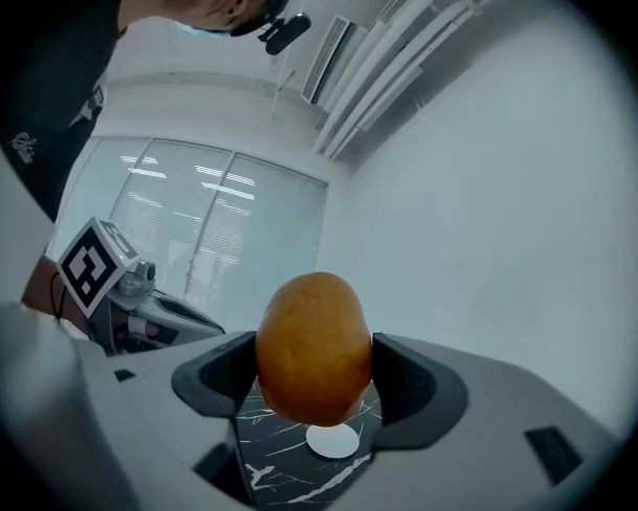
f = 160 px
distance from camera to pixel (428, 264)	72.9cm
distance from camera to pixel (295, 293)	9.8cm
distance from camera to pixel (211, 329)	14.5cm
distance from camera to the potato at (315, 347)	7.5cm
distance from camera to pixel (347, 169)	190.4cm
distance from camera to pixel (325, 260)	159.0cm
